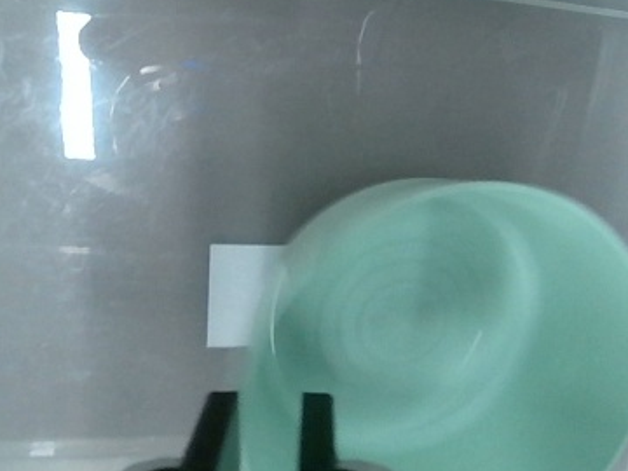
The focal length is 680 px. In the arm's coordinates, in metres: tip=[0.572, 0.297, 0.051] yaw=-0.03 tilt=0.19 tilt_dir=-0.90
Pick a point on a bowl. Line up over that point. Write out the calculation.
Bowl: at (482, 346)
Where the gripper would land: (260, 344)
Error right in the image ≈ 0.073 m
Error up in the image ≈ -0.009 m
Image right, in the arm's axes = (cos(yaw), sin(yaw)) = (cos(-0.03), sin(-0.03)) = (1.000, -0.030)
Image up, in the arm's axes = (-sin(yaw), cos(yaw)) = (0.030, 1.000)
Move = error right × image right + error up × image up = 0.073 × (1.000, -0.030) + (-0.009) × (0.030, 1.000) = (0.073, -0.011) m
Goal = tip + move = (0.572, 0.297) + (0.073, -0.011) = (0.645, 0.286) m
Distance to move = √(0.073² + (-0.011)²) = 0.074 m
Already lined up (within 0.02 m)? 0.074 ≥ 0.02, so no
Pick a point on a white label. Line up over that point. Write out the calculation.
White label: at (241, 295)
Where the gripper would land: (260, 344)
Error right in the image ≈ -0.005 m
Error up in the image ≈ 0.014 m
Image right, in the arm's axes = (cos(yaw), sin(yaw)) = (cos(-0.03), sin(-0.03)) = (1.000, -0.030)
Image up, in the arm's axes = (-sin(yaw), cos(yaw)) = (0.030, 1.000)
Move = error right × image right + error up × image up = -0.005 × (1.000, -0.030) + 0.014 × (0.030, 1.000) = (-0.005, 0.014) m
Goal = tip + move = (0.572, 0.297) + (-0.005, 0.014) = (0.567, 0.311) m
Distance to move = √((-0.005)² + 0.014²) = 0.015 m
Already lined up (within 0.02 m)? 0.015 < 0.02, so yes
